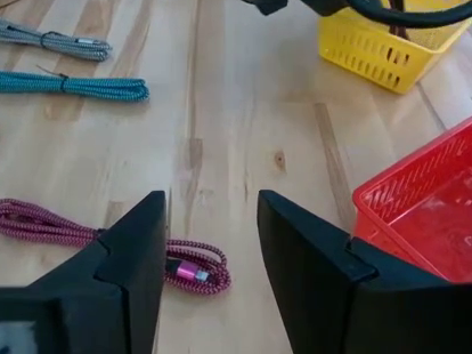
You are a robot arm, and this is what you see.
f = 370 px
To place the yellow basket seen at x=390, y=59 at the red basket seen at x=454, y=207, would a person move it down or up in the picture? down
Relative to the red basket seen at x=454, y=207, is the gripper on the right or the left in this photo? left
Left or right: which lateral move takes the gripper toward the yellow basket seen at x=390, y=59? right
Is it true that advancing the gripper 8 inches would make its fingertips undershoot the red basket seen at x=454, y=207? no
